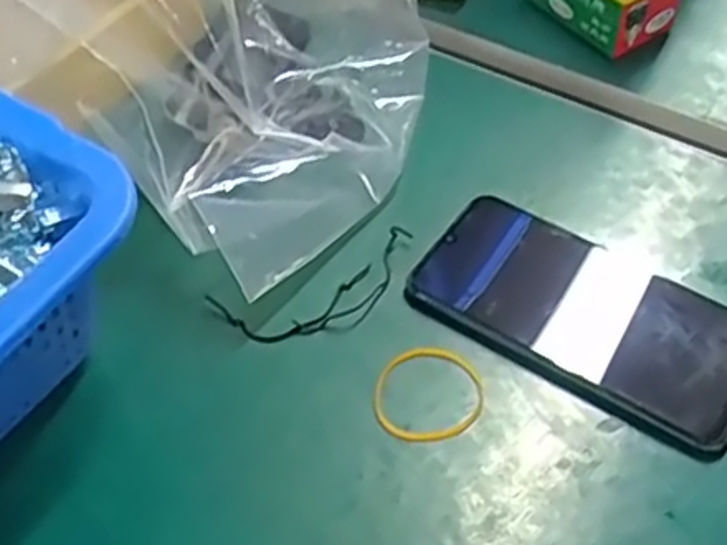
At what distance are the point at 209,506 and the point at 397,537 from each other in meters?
0.07

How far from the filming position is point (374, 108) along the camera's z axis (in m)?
0.50

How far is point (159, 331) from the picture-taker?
0.43m

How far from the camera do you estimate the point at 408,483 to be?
1.262 ft

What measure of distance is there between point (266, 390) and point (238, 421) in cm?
1.8

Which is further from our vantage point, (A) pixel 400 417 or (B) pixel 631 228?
(B) pixel 631 228

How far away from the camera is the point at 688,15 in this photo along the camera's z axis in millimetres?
571

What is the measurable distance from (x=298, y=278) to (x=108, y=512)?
0.418ft

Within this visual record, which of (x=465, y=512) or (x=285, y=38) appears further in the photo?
(x=285, y=38)

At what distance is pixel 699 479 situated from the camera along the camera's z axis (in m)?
0.37

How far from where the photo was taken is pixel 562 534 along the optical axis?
0.36 meters

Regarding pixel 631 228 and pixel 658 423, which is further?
pixel 631 228

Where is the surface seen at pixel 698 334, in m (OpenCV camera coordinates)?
(0.147, 0.027, 0.405)

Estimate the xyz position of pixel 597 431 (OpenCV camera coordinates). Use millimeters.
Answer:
(97, 66, 387)

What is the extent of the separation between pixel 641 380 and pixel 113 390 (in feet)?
0.74

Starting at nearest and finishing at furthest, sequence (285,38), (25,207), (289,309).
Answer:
(25,207) → (289,309) → (285,38)

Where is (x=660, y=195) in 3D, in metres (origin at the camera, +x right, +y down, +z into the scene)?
(0.151, -0.039, 0.469)

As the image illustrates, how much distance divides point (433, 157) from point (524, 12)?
5.64 inches

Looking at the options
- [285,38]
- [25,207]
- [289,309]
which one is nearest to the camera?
[25,207]

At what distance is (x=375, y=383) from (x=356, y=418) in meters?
0.02

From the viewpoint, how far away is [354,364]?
16.39 inches

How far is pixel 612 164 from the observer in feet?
1.58

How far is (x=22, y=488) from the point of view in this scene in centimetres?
38.6
